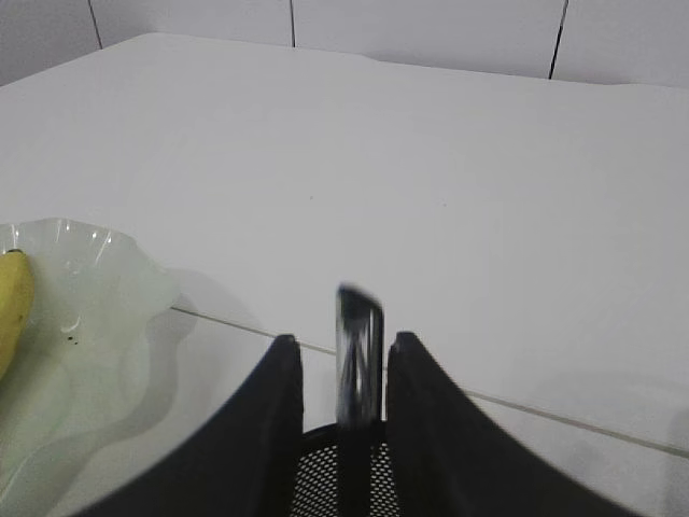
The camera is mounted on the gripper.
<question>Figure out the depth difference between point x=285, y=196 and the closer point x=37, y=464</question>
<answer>8.6 inches</answer>
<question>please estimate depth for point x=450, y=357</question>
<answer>12.5 inches</answer>
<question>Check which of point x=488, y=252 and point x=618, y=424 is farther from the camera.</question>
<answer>point x=488, y=252</answer>
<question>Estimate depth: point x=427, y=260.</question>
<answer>15.5 inches</answer>
